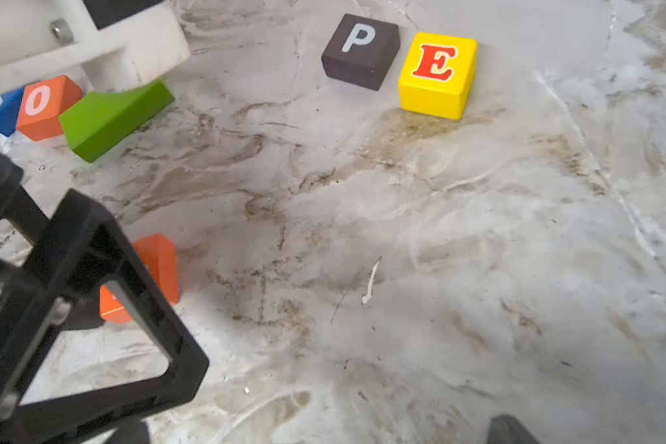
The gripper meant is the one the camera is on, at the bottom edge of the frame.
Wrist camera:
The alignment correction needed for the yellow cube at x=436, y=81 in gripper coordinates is 49 millimetres right and 41 millimetres up.
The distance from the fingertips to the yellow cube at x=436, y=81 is 145 millimetres.
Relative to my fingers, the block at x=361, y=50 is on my right.
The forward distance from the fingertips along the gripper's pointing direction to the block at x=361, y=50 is 160 millimetres.
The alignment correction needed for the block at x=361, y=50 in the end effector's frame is 18 millimetres right and 48 millimetres up.
